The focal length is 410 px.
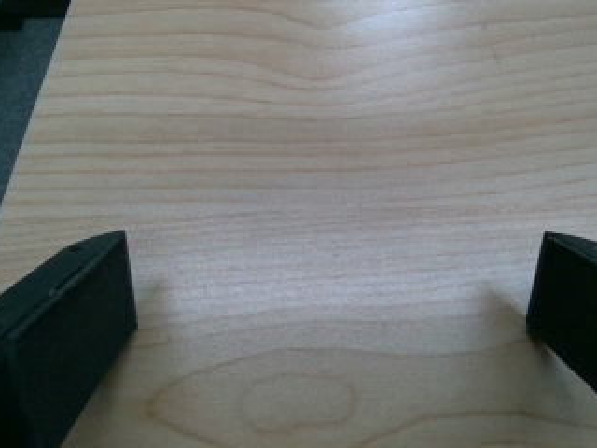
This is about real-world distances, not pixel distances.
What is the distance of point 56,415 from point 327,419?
0.169 ft

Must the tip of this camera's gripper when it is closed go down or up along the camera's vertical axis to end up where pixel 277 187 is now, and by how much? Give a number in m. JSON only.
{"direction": "up", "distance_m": 0.018}

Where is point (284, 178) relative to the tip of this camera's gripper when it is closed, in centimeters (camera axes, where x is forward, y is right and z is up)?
(0.0, -1.3, 2.0)

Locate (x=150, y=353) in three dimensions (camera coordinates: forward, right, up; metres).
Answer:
(0.093, -0.034, -0.030)

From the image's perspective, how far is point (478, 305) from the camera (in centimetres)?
9.8

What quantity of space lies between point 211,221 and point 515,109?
0.322 feet

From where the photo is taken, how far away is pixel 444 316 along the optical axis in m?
0.097

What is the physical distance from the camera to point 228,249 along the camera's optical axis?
10.4 centimetres

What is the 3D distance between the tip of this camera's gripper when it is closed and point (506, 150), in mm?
60

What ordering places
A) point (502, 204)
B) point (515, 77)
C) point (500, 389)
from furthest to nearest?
1. point (515, 77)
2. point (502, 204)
3. point (500, 389)

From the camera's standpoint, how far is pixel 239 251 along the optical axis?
0.104 meters

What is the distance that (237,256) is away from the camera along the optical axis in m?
0.103

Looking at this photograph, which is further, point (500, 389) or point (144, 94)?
point (144, 94)

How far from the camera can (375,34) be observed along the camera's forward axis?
0.457 ft

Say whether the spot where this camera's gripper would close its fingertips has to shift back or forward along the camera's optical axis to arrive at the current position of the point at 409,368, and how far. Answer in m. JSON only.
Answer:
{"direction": "back", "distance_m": 0.022}

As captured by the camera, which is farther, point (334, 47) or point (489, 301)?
point (334, 47)

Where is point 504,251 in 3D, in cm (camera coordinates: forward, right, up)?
(10.4, 5.3, -0.7)

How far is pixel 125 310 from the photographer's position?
0.274 feet

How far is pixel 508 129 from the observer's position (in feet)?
0.399

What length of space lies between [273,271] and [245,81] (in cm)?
6.5

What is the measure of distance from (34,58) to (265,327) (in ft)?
4.046

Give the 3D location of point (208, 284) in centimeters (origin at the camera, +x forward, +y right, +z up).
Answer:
(10.0, -2.2, -1.5)

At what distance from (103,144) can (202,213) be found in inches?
1.54

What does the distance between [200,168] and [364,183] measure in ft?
0.153

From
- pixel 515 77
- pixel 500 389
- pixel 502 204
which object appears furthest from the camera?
pixel 515 77

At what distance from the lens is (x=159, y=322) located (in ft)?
0.315

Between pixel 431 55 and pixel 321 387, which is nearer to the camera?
pixel 321 387
